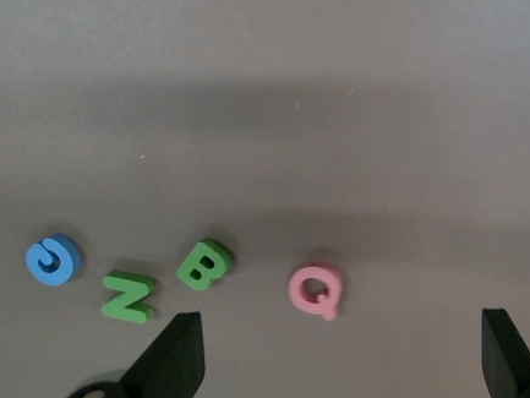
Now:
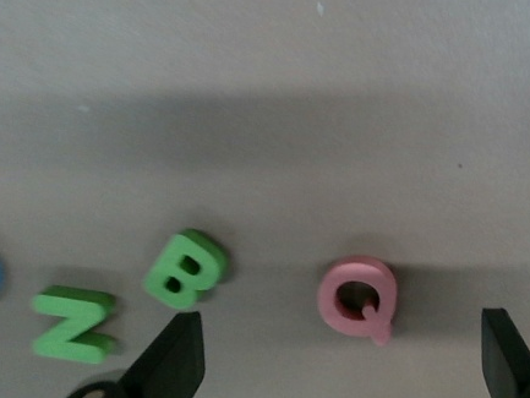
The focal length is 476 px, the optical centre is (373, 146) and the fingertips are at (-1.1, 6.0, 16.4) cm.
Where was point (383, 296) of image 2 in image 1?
[332, 289]
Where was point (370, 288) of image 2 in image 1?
[323, 283]
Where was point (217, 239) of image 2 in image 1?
[226, 246]
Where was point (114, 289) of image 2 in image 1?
[155, 275]
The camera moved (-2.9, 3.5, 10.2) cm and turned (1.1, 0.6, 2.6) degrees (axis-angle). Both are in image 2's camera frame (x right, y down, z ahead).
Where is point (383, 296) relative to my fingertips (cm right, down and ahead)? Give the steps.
Same point in image 1: (332, 289)
Lens distortion: small
With the camera's turn undone = (332, 289) rotated by (-1.1, -0.6, -2.6) degrees = (333, 301)
Disparity in x = 333 − 383 = -50 px
Pixels from centre = 333 − 373 = -40 px
Depth = (focal length × move right − pixels from centre × move ahead) ÷ disparity = (476 × (-2.9) − (-40) × 10.2) ÷ (-50) = (-1380.4 − (-408)) ÷ (-50) = -972.4 ÷ (-50) = 19.4 cm
Right of the camera = (x − centre x) × depth ÷ focal length = (383 − 373) × 19.4 ÷ 476 = 0.4 cm
Down from the camera = (y − centre y) × depth ÷ focal length = (296 − 146) × 19.4 ÷ 476 = 6.1 cm
From the fingertips = (right, down, depth) − fingertips = (0.4, 6.1, 19.4) − (-1.1, 6.0, 16.4) = (1.5, 0.1, 3.0) cm
Is that point where the fingertips would close? no
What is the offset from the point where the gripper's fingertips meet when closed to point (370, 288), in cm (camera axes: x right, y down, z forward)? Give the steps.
Same point in image 1: (323, 283)
Lens distortion: small
With the camera's turn undone = (323, 283) rotated by (-1.1, -0.6, -2.6) degrees = (324, 295)
Disparity in x = 324 − 370 = -46 px
Pixels from centre = 324 − 373 = -49 px
Depth = (focal length × move right − pixels from centre × move ahead) ÷ disparity = (476 × (-2.9) − (-49) × 10.2) ÷ (-46) = (-1380.4 − (-499.8)) ÷ (-46) = -880.6 ÷ (-46) = 19.1 cm
Right of the camera = (x − centre x) × depth ÷ focal length = (370 − 373) × 19.1 ÷ 476 = -0.1 cm
Down from the camera = (y − centre y) × depth ÷ focal length = (288 − 146) × 19.1 ÷ 476 = 5.7 cm
From the fingertips = (right, down, depth) − fingertips = (-0.1, 5.7, 19.1) − (-1.1, 6.0, 16.4) = (1.0, -0.3, 2.7) cm
Is that point where the fingertips would close? no
